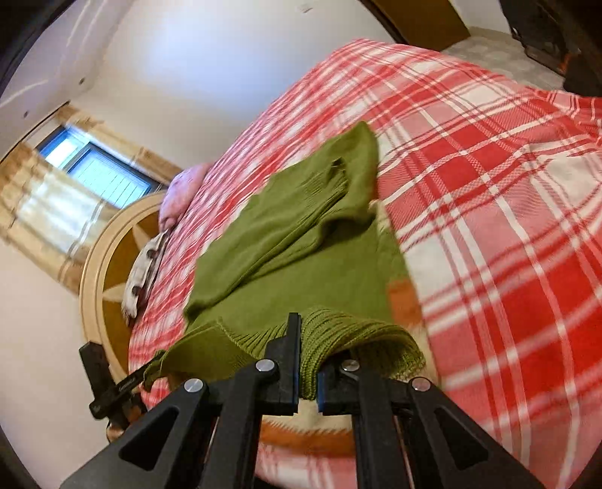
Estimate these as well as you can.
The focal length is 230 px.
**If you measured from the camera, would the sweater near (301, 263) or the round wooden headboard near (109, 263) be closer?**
the sweater

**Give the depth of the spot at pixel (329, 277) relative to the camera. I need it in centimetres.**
21.9 centimetres

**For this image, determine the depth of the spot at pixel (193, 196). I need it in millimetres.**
1462 millimetres

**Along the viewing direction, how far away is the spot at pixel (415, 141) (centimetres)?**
21.2 centimetres

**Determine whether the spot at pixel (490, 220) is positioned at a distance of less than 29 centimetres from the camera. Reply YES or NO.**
YES

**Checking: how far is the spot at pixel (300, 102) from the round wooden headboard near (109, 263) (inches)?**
64.7 inches

